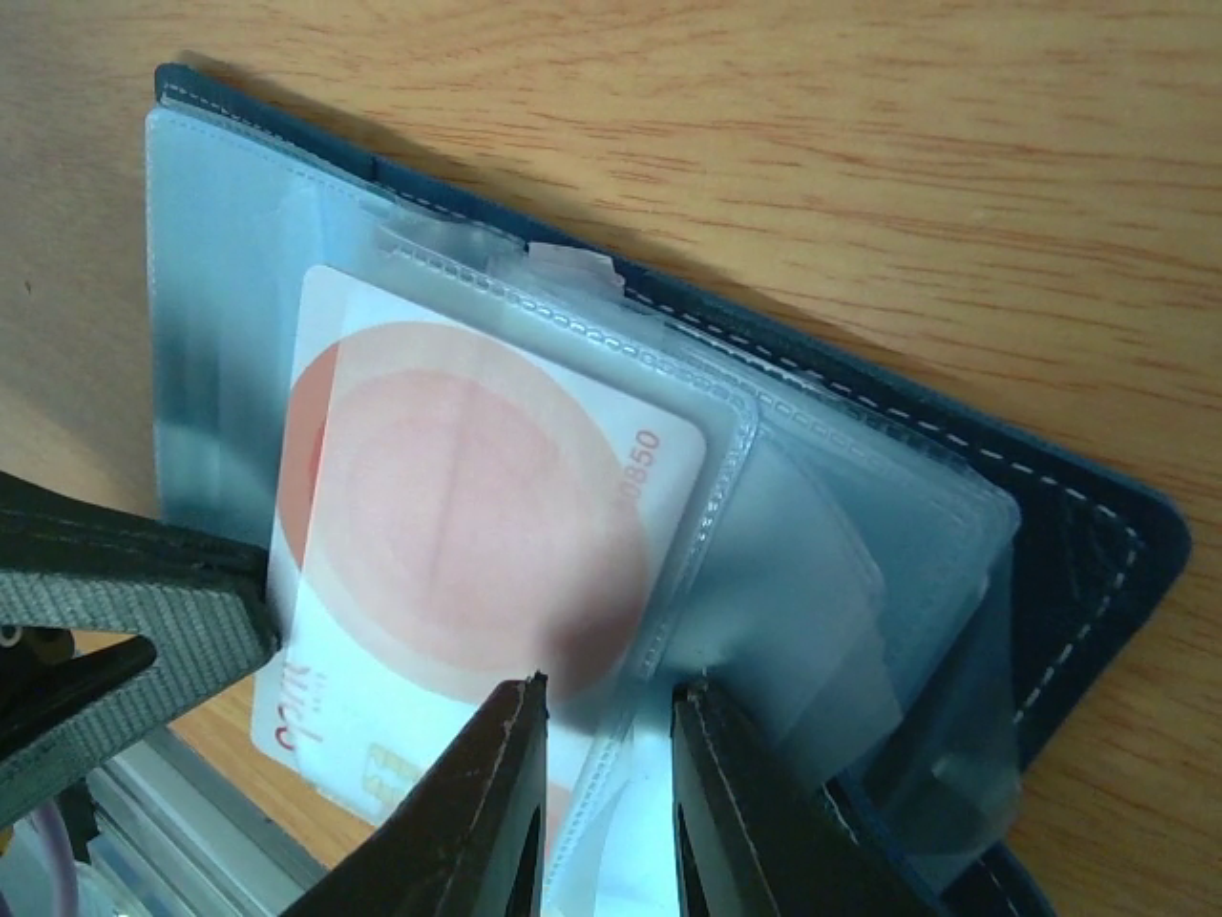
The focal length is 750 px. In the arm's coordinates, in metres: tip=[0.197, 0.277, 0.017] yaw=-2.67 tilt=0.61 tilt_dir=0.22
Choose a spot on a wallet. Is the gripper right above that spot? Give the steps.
Wallet: pixel (1096, 553)
Spot straight below the gripper: (610, 719)
Gap right in the picture ≈ 0.048 m
Gap up in the picture ≈ 0.032 m
Picture right, in the arm's axes = (cos(yaw), sin(yaw)) = (cos(-2.67), sin(-2.67)) = (-0.891, -0.454)
Picture up, in the arm's axes = (-sin(yaw), cos(yaw)) = (0.454, -0.891)
Move = gap right · picture right + gap up · picture up = 0.048 · (-0.891, -0.454) + 0.032 · (0.454, -0.891) = (-0.028, -0.050) m
New position = tip + move = (0.197, 0.277) + (-0.028, -0.050) = (0.169, 0.227) m
Length of the move = √((-0.028)² + (-0.050)²) = 0.057 m
Lined up (within 0.02 m)? 0.057 ≥ 0.02, so no
